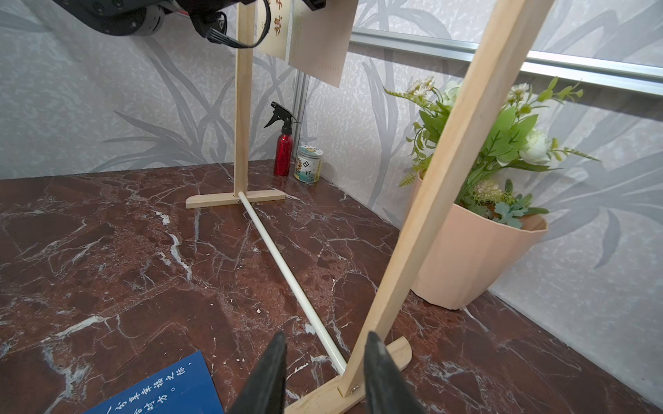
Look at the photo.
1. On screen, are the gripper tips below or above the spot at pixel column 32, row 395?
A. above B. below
A. above
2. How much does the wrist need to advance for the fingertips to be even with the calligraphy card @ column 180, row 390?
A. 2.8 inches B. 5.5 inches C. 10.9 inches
A. 2.8 inches
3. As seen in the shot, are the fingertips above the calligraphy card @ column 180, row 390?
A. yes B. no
A. yes
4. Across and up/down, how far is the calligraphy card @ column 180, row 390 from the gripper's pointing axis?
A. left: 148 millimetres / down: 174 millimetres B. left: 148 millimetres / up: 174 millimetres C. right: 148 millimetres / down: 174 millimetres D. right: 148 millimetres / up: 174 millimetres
A. left: 148 millimetres / down: 174 millimetres
